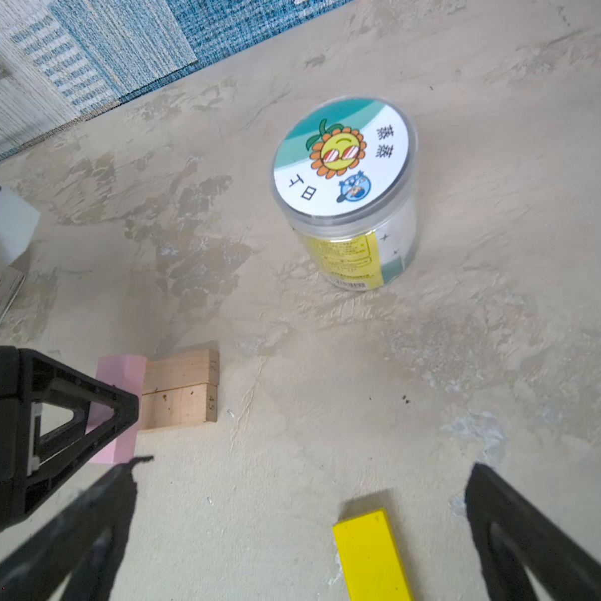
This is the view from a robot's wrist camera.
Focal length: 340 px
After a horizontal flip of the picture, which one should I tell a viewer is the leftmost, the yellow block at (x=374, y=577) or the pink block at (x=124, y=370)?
the yellow block
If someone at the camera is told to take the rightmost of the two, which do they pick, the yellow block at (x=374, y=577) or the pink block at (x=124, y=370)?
the yellow block
